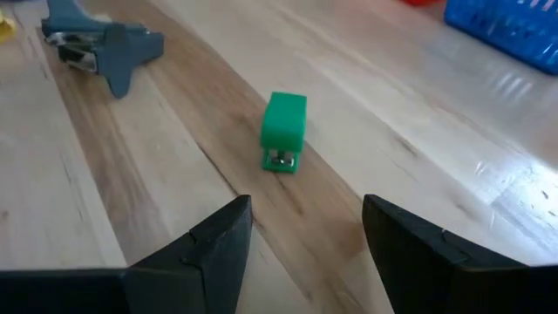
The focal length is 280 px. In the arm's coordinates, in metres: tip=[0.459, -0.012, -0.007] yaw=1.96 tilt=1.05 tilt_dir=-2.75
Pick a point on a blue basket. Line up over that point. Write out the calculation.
Blue basket: pixel (514, 24)
Going straight down, the gripper lands at: (310, 210)
Error right in the image ~ 0.141 m
Error up in the image ~ 0.131 m
Image right, in the arm's axes = (cos(yaw), sin(yaw)) = (cos(1.96), sin(1.96)) = (-0.379, 0.925)
Image up, in the arm's axes = (-sin(yaw), cos(yaw)) = (-0.925, -0.379)
Move = error right * image right + error up * image up = 0.141 * (-0.379, 0.925) + 0.131 * (-0.925, -0.379) = (-0.175, 0.081) m
Target = tip + move = (0.459, -0.012) + (-0.175, 0.081) = (0.284, 0.069) m
Length of the move = sqrt((-0.175)**2 + 0.081**2) = 0.193 m
Lined up already (within 0.02 m)? 0.193 >= 0.02, so no
